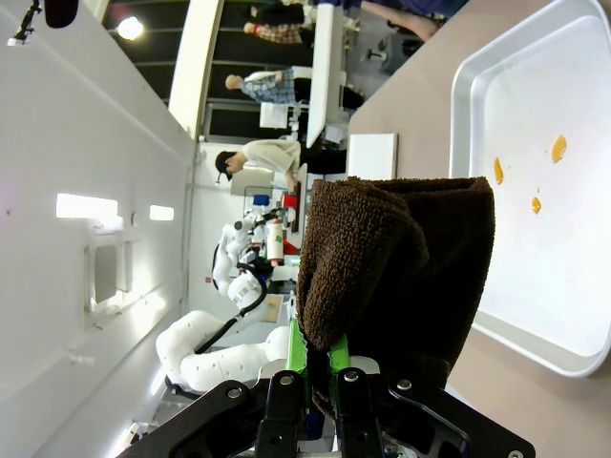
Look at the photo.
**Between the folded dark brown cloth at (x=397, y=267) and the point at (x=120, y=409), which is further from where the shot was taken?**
The point at (x=120, y=409)

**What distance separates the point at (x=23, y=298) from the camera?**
165.9 cm

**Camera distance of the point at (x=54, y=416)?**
182.0 cm

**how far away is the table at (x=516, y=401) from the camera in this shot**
31.6 cm

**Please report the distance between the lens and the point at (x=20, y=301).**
163.2 cm

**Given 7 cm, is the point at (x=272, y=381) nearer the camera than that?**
No

